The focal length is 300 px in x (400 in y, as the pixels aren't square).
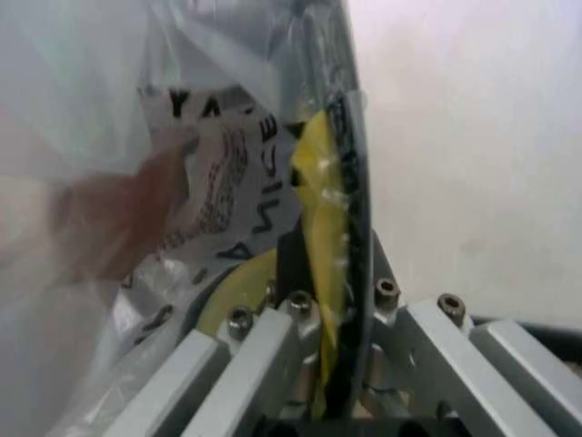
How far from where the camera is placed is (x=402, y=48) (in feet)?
1.092

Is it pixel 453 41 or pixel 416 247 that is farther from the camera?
pixel 416 247

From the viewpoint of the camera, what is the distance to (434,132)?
1.182ft

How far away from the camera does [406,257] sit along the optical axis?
448mm

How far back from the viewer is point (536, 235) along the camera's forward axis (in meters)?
0.376

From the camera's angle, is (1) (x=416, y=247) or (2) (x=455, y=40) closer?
(2) (x=455, y=40)

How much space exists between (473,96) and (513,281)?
0.716 ft

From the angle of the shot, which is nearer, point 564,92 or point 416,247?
point 564,92

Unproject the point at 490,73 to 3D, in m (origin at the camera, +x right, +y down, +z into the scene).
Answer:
(0.221, -0.120, 0.317)

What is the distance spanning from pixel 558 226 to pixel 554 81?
0.467 ft

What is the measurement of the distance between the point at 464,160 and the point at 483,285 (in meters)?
0.159

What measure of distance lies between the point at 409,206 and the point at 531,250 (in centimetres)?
16.3

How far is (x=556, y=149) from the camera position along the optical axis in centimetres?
32.9

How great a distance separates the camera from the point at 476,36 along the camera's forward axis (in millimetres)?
307

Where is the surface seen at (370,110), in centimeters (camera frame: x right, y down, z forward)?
(10.4, -10.4, 37.2)

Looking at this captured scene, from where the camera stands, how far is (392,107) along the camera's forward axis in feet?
1.188

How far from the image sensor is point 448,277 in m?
0.439

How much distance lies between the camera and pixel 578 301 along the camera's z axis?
398mm

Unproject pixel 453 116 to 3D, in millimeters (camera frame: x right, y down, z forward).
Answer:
(196, -93, 346)

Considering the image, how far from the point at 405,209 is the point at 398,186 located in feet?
0.098

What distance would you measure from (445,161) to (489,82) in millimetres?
80
